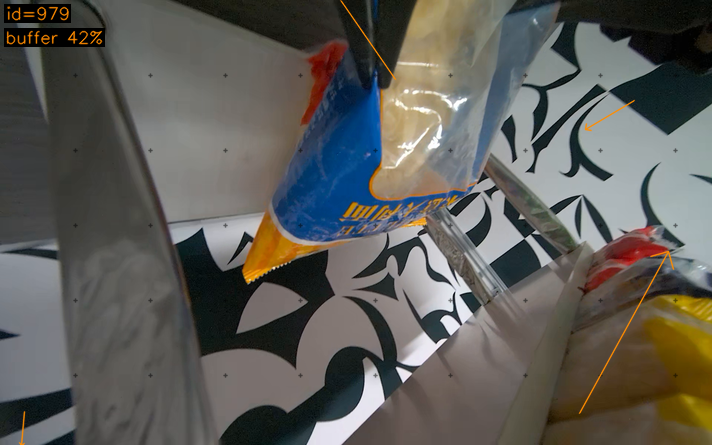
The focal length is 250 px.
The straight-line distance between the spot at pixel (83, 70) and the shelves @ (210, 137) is 12.1 cm.
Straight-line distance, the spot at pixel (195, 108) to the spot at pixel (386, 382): 45.8 cm.
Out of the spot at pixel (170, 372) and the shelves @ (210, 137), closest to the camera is the spot at pixel (170, 372).
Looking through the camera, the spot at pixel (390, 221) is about 15.5 cm away.
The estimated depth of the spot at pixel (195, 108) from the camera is 20.5 cm.
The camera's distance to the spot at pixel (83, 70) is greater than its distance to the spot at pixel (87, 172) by 2.3 cm.
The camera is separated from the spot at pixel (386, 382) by 44.0 cm.
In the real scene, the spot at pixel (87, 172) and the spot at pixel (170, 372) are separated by 7.3 cm, point to point.
